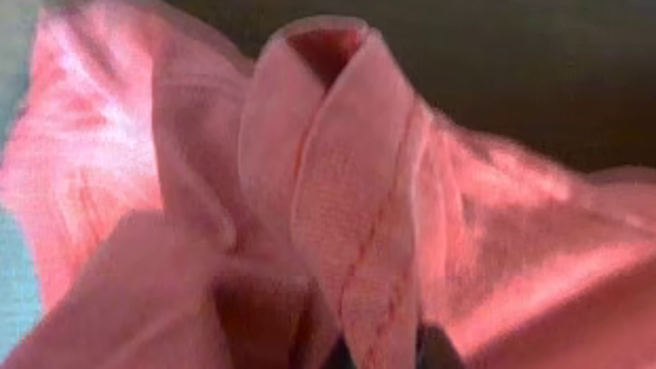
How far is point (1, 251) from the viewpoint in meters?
0.263

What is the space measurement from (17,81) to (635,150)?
0.823 feet

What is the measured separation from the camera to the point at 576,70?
27.9 centimetres

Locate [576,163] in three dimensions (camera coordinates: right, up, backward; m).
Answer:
(0.109, 0.009, -0.291)

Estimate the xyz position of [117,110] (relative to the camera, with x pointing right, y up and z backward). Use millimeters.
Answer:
(-70, 25, -236)

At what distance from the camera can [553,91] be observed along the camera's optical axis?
0.280 m

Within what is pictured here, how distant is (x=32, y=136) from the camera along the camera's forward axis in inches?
9.78

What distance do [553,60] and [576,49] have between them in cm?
1.1

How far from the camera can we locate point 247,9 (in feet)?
0.824

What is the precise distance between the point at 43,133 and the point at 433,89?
14.4cm

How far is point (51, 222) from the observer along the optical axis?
25.6cm

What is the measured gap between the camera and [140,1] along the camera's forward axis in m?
0.245

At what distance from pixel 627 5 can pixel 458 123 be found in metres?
0.089

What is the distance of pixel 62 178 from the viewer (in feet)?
0.820

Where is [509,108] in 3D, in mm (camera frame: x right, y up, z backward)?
(76, 32, -279)

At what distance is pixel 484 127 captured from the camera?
0.280 meters
